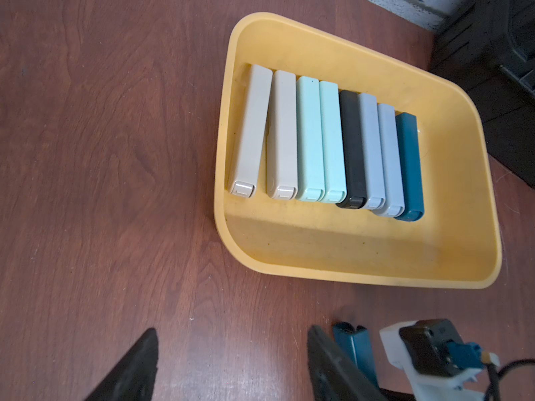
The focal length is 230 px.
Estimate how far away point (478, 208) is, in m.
0.29
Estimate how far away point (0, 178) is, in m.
0.20
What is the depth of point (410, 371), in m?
0.19
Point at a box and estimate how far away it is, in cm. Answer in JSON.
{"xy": [408, 166], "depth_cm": 29.1}
